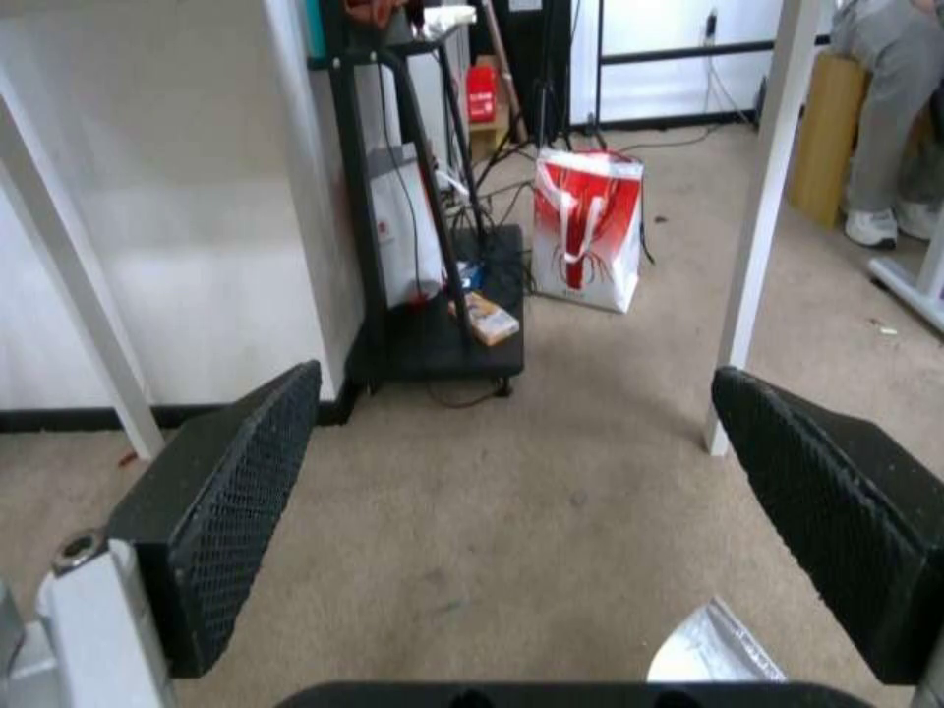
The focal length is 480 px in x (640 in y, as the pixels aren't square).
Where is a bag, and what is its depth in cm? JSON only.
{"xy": [588, 193], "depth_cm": 123.6}
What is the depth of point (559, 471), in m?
0.934
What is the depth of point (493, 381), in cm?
114.6
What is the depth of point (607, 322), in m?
1.292
